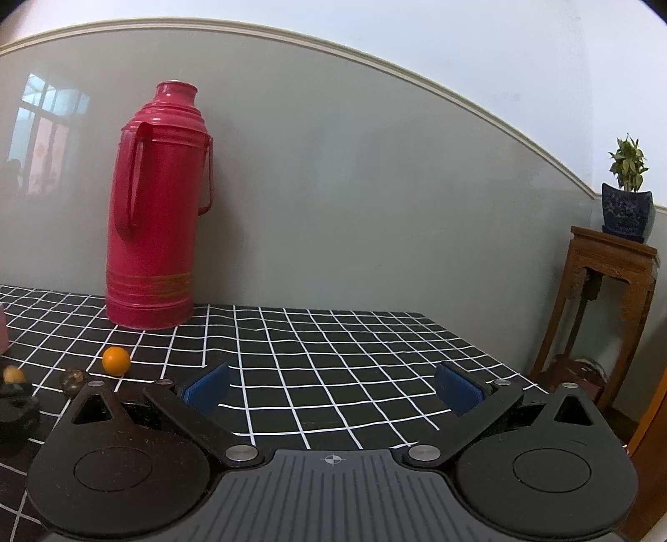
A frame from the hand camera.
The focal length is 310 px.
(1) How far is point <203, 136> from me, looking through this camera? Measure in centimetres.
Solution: The camera is 37.8 centimetres from point <203, 136>.
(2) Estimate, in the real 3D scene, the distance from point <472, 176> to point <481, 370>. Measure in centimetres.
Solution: About 49.3 centimetres.
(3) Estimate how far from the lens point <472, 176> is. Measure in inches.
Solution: Close to 27.3 inches.
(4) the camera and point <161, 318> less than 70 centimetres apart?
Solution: Yes.
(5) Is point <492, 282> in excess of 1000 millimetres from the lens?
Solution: No.
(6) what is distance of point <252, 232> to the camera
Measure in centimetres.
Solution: The camera is 55.2 centimetres from point <252, 232>.
